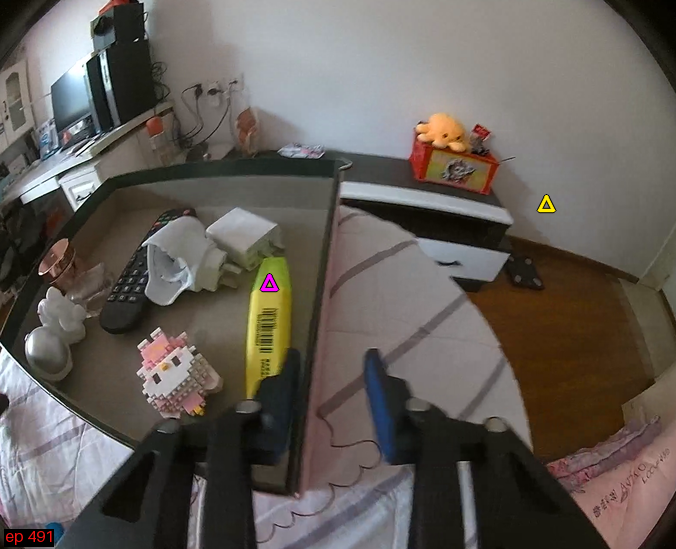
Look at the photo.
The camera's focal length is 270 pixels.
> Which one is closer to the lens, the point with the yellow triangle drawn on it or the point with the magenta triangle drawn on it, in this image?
Going with the point with the magenta triangle drawn on it.
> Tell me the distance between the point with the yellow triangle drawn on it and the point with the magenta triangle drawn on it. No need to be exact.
That's roughly 160 cm.
